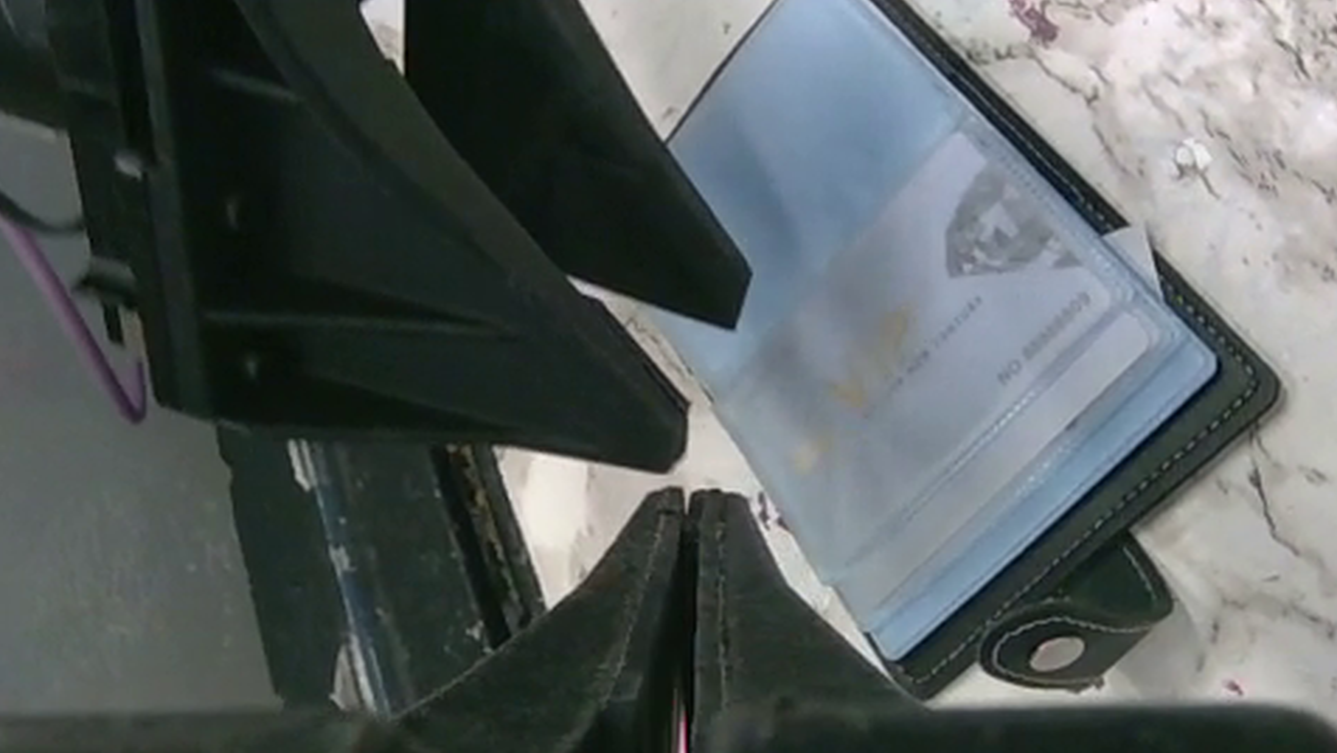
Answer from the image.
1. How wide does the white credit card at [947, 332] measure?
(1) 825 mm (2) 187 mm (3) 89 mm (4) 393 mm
(3)
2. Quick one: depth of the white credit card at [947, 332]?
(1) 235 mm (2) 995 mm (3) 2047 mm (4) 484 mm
(1)
